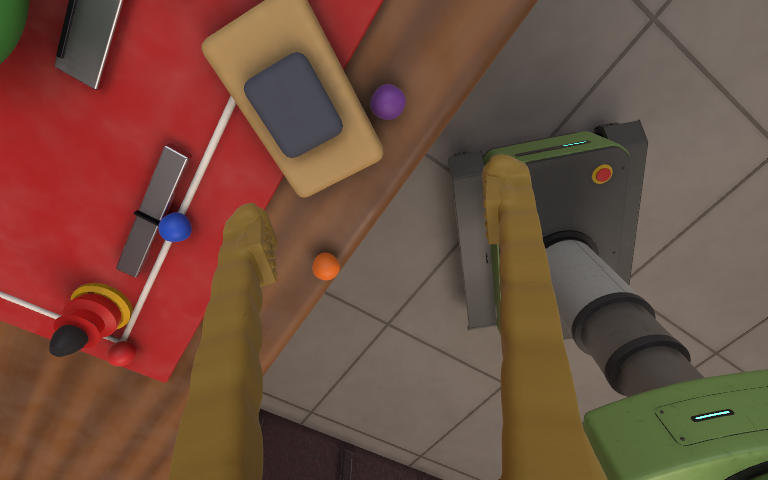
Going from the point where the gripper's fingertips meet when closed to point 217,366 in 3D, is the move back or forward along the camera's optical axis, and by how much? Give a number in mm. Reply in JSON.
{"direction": "back", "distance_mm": 87}

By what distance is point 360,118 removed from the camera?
276 millimetres

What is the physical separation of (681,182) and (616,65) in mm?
448

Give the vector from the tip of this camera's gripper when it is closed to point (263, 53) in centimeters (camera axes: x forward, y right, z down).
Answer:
(8.1, -7.8, -10.9)

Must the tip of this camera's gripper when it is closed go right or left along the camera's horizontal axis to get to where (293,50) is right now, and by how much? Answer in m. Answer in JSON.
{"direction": "left", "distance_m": 0.057}

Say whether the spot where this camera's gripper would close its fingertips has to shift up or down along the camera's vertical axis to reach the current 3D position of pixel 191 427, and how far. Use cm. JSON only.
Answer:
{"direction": "down", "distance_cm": 5.3}

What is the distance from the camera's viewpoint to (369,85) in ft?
0.959

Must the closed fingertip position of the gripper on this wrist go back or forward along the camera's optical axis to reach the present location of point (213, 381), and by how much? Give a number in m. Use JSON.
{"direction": "back", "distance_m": 0.090}

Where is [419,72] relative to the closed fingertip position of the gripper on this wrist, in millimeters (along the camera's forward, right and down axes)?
(116, 31, -112)

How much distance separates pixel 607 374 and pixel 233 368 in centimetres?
78.5

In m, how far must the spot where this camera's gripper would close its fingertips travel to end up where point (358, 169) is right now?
0.130

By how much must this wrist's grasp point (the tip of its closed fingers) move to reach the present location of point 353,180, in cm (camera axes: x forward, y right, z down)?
(15.6, -2.3, -3.6)

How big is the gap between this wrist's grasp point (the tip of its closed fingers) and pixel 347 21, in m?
0.169

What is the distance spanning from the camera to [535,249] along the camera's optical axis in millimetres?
102

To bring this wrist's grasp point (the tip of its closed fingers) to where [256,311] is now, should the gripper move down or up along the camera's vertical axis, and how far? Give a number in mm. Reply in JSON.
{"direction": "down", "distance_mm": 39}

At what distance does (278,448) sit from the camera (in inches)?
60.99

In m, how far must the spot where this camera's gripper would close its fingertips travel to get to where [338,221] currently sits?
0.179

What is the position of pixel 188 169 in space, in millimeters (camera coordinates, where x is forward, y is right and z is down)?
(316, -165, -59)

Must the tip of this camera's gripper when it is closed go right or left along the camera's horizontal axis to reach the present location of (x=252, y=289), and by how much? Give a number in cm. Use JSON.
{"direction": "left", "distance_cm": 3.9}

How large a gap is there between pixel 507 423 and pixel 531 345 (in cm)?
1.8
